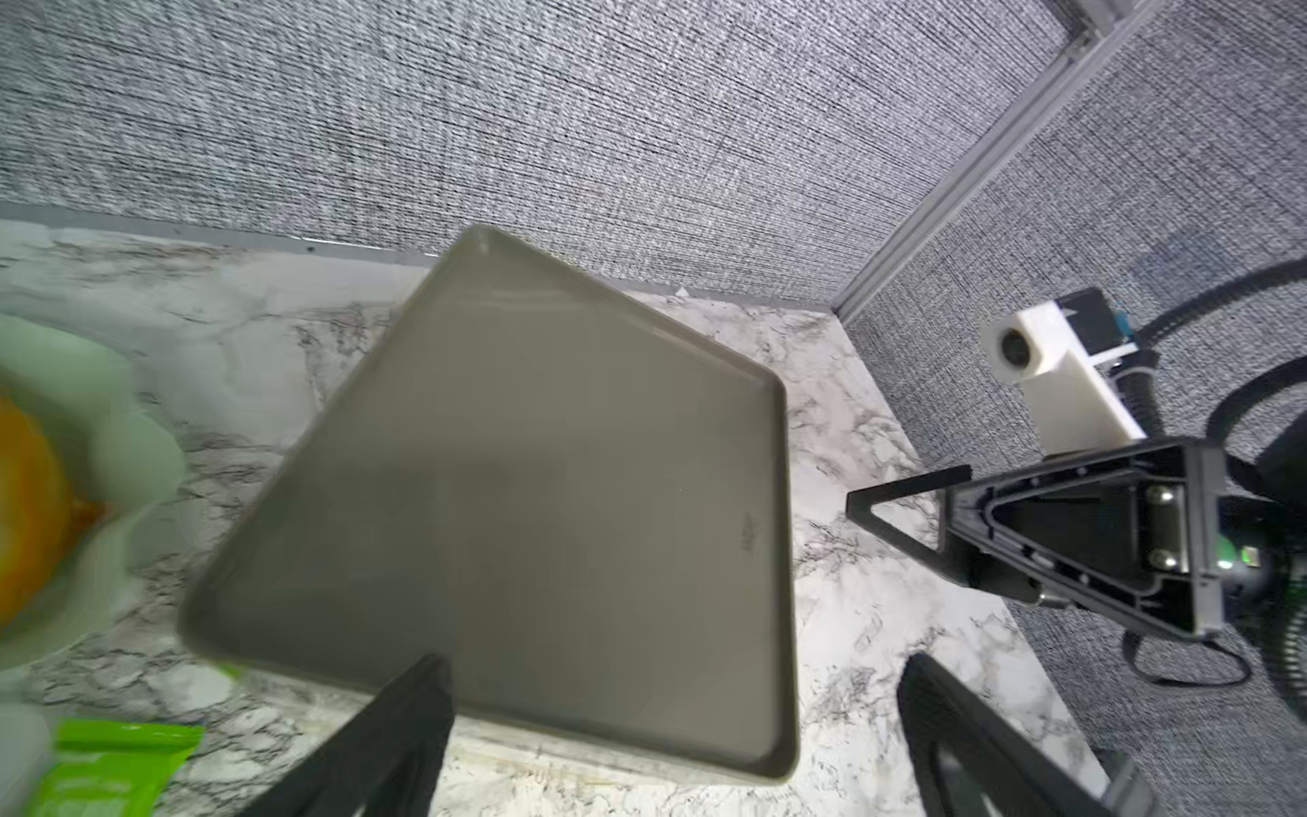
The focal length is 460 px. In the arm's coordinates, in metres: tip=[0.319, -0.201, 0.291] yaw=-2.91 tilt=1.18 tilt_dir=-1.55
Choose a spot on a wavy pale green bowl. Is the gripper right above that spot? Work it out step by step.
Wavy pale green bowl: at (120, 469)
Going straight down, the gripper lands at: (553, 714)
Offset right in the picture: about -0.220 m
Offset up in the picture: about 0.117 m
Picture right, in the arm's axes = (cos(yaw), sin(yaw)) = (cos(-2.91), sin(-2.91)) = (-0.973, -0.230)
Picture up, in the arm's axes = (-sin(yaw), cos(yaw)) = (0.230, -0.973)
Move = offset right * picture right + offset up * picture up = -0.220 * (-0.973, -0.230) + 0.117 * (0.230, -0.973) = (0.241, -0.063) m
Goal = tip + move = (0.319, -0.201) + (0.241, -0.063) = (0.560, -0.264) m
Distance to move = sqrt(0.241^2 + (-0.063)^2) = 0.249 m
Lined up (within 0.02 m)? 0.249 >= 0.02, so no
